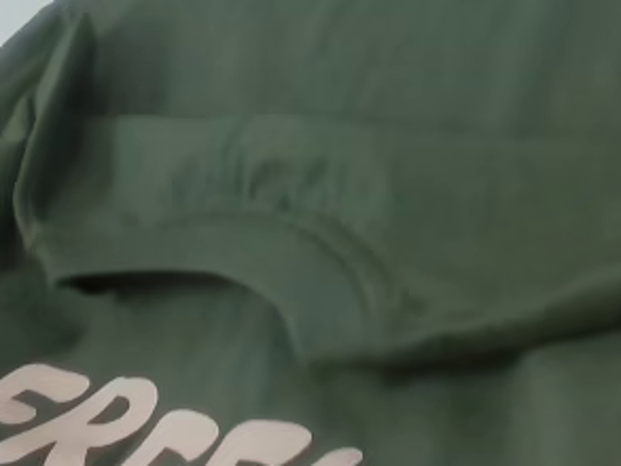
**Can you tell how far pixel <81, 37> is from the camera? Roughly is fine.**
about 557 mm

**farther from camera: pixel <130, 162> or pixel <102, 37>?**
pixel <102, 37>

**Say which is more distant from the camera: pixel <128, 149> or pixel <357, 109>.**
pixel <128, 149>

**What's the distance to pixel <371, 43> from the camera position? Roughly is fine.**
about 435 mm

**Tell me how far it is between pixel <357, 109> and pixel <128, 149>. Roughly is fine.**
about 120 mm

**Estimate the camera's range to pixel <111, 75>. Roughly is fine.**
about 550 mm

